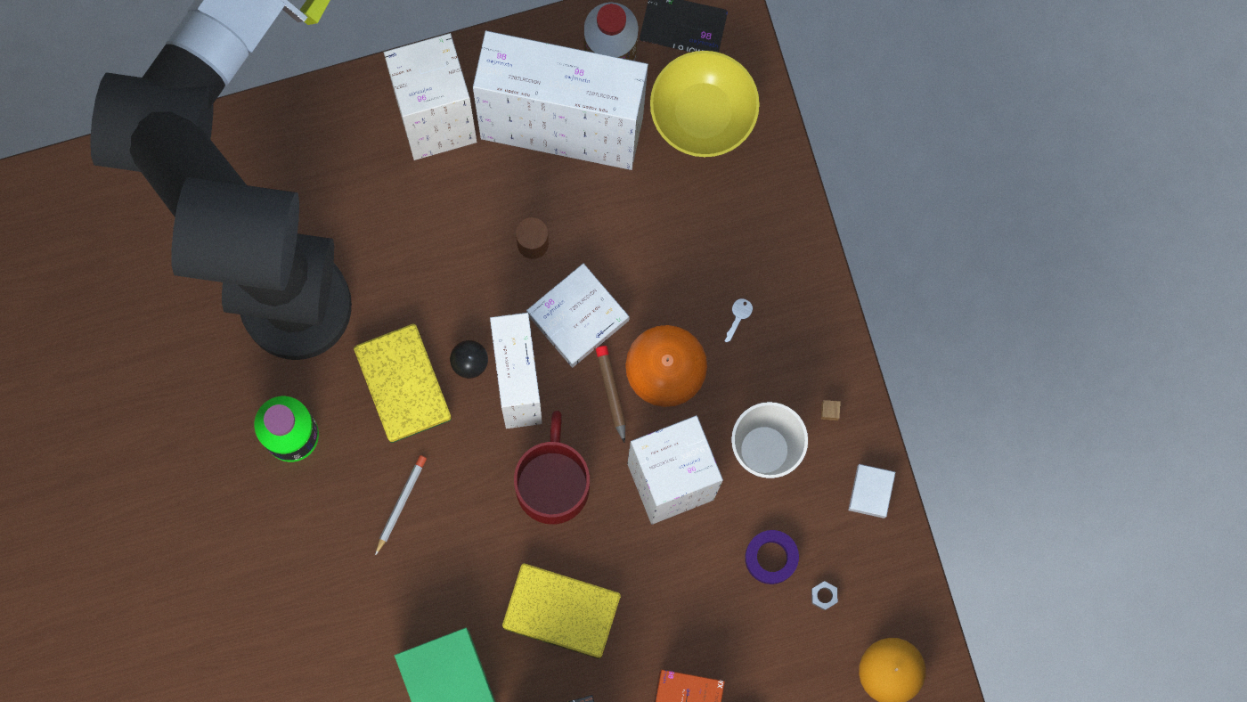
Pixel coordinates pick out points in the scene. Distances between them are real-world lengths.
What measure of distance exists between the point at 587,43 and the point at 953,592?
1003 millimetres

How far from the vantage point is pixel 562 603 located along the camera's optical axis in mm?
2846

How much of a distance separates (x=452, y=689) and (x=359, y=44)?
1.133 m

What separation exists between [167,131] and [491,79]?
0.370m

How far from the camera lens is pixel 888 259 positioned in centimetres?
359.0

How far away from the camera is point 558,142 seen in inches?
113.99

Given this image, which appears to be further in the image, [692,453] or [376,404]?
[376,404]

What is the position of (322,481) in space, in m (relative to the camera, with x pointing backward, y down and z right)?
(-2.895, 0.136, -0.313)

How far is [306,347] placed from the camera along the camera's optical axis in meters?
2.881

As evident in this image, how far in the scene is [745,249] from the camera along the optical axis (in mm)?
2940

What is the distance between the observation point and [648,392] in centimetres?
285.4

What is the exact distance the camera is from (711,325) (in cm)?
292.7

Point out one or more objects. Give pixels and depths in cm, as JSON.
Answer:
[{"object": "bowl", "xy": [705, 103], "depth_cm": 296.0}]

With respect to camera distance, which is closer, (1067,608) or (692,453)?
(692,453)

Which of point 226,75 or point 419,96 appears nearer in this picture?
point 226,75

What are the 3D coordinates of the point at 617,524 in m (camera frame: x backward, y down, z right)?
(-2.893, 0.180, -0.006)

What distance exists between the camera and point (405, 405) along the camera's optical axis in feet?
9.464

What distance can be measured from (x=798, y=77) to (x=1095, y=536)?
0.704 m
